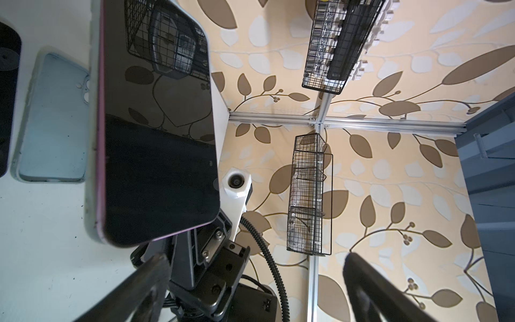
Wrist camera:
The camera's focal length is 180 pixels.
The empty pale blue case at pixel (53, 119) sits 0.31 m from the gripper's fingertips.
